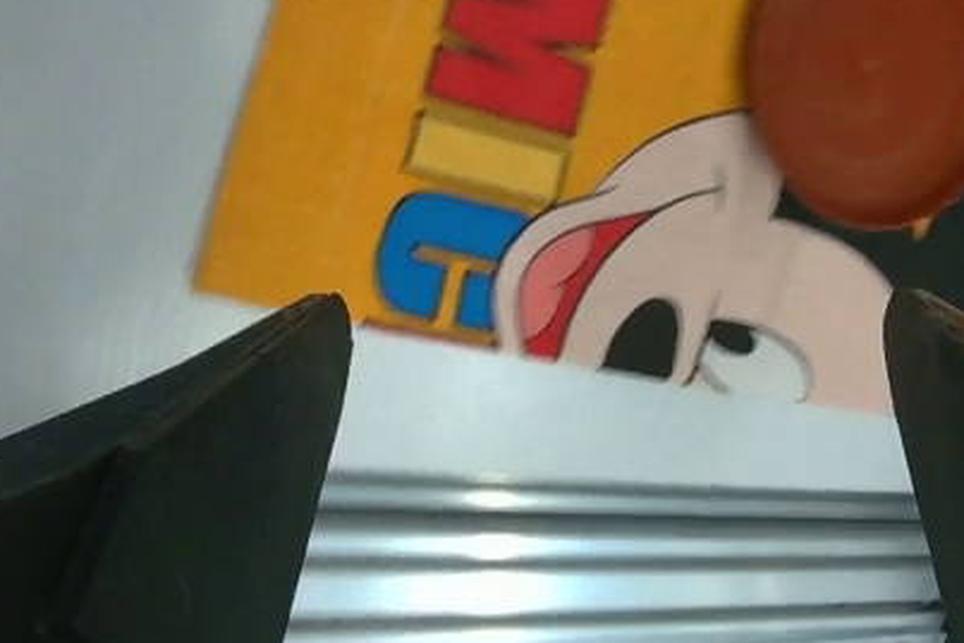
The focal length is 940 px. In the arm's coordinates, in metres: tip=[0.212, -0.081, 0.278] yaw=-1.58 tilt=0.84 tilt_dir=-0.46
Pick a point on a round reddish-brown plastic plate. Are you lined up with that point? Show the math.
Round reddish-brown plastic plate: at (886, 39)
Going straight down, the gripper lands at: (337, 165)
Offset right in the image ≈ 0.284 m
Offset up in the image ≈ 0.055 m
Image right, in the arm's axes = (cos(yaw), sin(yaw)) = (cos(-1.58), sin(-1.58)) = (-0.009, -1.000)
Image up, in the arm's axes = (-sin(yaw), cos(yaw)) = (1.000, -0.009)
Move = offset right · image right + offset up · image up = 0.284 · (-0.009, -1.000) + 0.055 · (1.000, -0.009) = (0.052, -0.284) m
Target = tip + move = (0.212, -0.081) + (0.052, -0.284) = (0.264, -0.365) m
Length of the move = √(0.052² + (-0.284)²) = 0.289 m
Lined up (within 0.02 m)? 0.289 ≥ 0.02, so no
